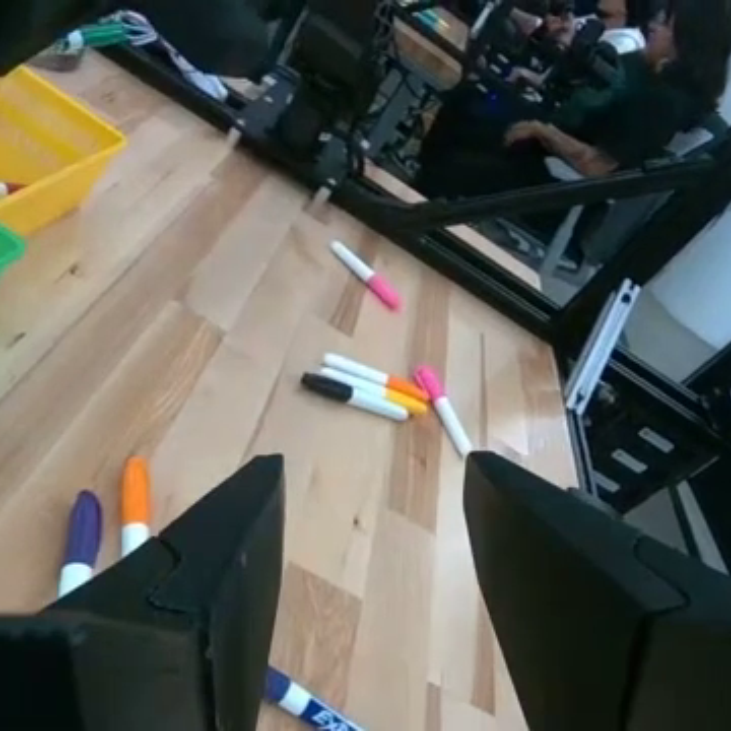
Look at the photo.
[request] Reading the image line by line, starting at the top like a page of text, which of the blue-capped marker located at (283, 691) or the orange marker located at (135, 470) comes earlier?
1: the orange marker
2: the blue-capped marker
[reply] 1
[request] If something is placed just left of the orange marker located at (135, 470) in the picture, is it on the side of the orange marker located at (135, 470) that faces the blue-capped marker located at (283, 691)?
1: no
2: yes
[reply] 1
[request] Suppose an object were set at the exact midpoint of the orange marker located at (135, 470) and the blue-capped marker located at (283, 691). Would it show up right of the orange marker located at (135, 470) in the image?
1: yes
2: no
[reply] 1
